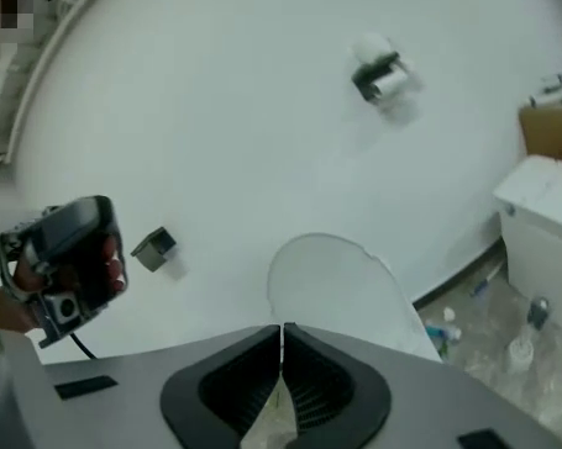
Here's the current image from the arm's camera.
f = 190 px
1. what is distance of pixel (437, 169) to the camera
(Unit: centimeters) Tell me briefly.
Pixel (437, 169) sits 61 cm from the camera.
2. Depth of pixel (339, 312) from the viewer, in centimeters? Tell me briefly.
Relative to the camera, pixel (339, 312) sits at a depth of 44 cm.
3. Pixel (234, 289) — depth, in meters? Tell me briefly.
Measured from the camera, pixel (234, 289) is 0.83 m away.
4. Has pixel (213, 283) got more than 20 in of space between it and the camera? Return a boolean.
true
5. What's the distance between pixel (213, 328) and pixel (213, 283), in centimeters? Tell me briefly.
The straight-line distance between pixel (213, 328) and pixel (213, 283) is 34 cm.
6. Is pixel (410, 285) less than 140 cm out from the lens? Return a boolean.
true
